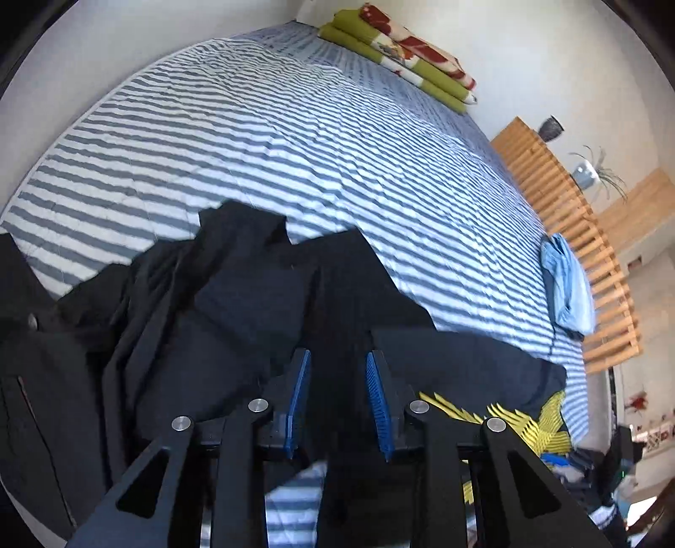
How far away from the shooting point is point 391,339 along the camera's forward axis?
0.711ft

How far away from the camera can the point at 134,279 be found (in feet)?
0.452

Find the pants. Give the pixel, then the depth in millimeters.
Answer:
(210,320), 139 millimeters

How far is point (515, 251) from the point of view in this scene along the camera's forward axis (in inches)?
20.69

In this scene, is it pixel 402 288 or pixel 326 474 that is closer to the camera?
pixel 326 474

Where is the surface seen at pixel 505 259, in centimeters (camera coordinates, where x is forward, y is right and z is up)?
(47.6, 36.6, 4.7)

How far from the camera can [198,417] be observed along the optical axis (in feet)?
0.363

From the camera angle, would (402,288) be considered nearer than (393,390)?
No

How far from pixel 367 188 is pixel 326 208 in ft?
0.290

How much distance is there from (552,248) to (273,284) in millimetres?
761

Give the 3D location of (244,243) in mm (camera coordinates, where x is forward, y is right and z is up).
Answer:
(182, -69, 29)

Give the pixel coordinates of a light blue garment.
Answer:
(569,290)

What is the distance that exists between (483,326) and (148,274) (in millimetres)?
406

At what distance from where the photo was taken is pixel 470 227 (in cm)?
45.1

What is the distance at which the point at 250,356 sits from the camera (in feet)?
0.451

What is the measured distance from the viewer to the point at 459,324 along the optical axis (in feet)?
1.037

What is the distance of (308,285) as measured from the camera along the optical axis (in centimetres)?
18.2

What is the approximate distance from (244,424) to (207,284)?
0.113m

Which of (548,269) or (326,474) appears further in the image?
(548,269)
